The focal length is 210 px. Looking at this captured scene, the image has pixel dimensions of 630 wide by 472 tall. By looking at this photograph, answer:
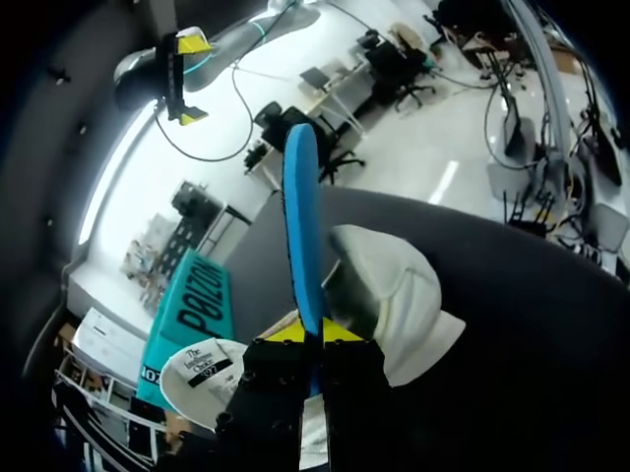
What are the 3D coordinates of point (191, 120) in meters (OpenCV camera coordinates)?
(-0.148, -0.144, 0.184)

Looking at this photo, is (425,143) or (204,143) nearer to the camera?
(425,143)

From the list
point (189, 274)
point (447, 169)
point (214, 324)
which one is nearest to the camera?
point (214, 324)

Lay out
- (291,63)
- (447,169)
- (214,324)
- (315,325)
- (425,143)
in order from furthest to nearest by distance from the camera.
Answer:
(291,63)
(425,143)
(447,169)
(214,324)
(315,325)

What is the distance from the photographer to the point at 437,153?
1324mm

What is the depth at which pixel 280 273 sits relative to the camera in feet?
1.300

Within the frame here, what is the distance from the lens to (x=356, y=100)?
299.3cm

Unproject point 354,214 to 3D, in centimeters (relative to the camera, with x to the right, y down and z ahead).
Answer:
(6.3, -4.3, 33.3)

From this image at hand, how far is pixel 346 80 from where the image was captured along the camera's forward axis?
2.215 meters

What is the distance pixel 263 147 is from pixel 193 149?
1.054 m

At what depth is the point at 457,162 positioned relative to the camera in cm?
112.9

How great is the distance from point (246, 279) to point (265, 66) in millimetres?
3360

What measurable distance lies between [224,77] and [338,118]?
6.291 feet

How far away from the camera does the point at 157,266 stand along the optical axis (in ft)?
7.175

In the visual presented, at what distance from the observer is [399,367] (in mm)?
128

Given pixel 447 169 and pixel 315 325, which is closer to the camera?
pixel 315 325

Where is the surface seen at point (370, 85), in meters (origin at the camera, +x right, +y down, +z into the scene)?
(0.996, -2.851, 2.900)

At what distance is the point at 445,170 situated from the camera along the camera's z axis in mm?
1189

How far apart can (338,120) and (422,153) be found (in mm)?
1998

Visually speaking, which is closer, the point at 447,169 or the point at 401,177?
the point at 447,169

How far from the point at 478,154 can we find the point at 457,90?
54.47 inches

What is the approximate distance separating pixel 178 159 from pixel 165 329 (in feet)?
9.490

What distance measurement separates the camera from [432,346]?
0.126m
